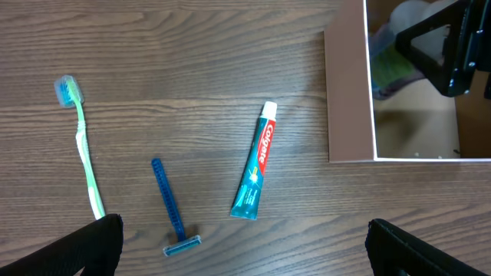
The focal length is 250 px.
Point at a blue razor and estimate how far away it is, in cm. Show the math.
Location: (186, 244)
Edge pixels: (153, 160), (183, 250)
Apparent span = √((183 - 153)² + (250 - 160)²) = 95 px
Physical span ≈ 11.2 cm
Distance = focal length × physical span / apparent span = 250 × 11.2 / 95 = 29.5 cm
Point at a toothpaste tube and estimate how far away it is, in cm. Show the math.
Location: (246, 204)
Edge pixels: (243, 217), (266, 101)
Apparent span = √((266 - 243)² + (217 - 101)²) = 118 px
Physical span ≈ 14.4 cm
Distance = focal length × physical span / apparent span = 250 × 14.4 / 118 = 30.5 cm
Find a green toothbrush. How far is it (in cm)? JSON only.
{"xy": [69, 94], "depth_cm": 30.1}
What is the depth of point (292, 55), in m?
0.340
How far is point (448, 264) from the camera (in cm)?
6.2
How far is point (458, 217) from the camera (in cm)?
32.7
